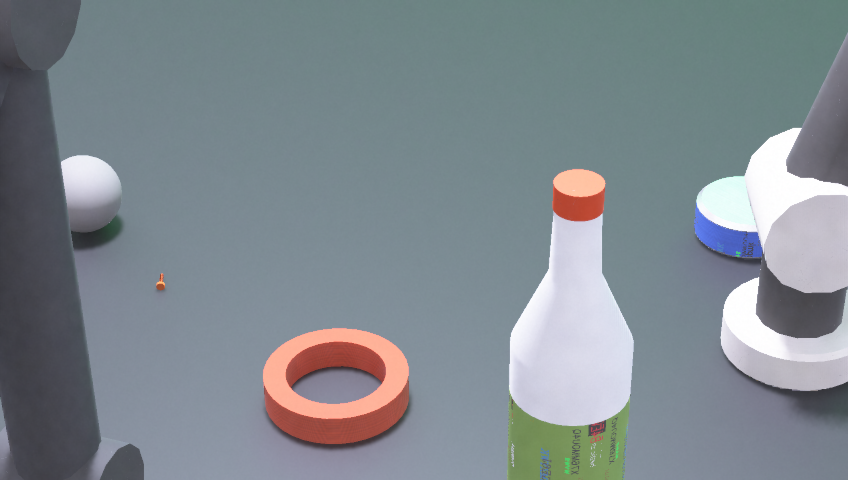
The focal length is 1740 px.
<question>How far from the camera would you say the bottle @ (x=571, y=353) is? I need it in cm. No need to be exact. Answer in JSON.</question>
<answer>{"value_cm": 104}</answer>
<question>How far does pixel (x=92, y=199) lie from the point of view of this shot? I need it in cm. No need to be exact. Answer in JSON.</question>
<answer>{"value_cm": 148}</answer>
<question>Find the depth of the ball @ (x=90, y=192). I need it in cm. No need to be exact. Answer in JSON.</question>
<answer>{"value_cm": 148}</answer>
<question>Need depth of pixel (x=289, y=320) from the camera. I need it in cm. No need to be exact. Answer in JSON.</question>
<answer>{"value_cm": 141}</answer>
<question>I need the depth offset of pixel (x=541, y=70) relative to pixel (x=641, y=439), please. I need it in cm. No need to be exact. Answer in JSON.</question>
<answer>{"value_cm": 47}</answer>
